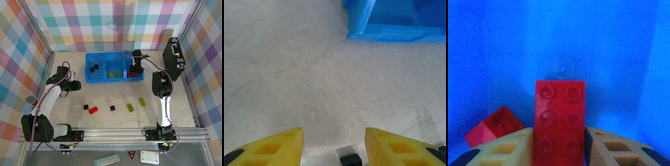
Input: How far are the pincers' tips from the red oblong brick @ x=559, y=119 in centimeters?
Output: about 1.5cm
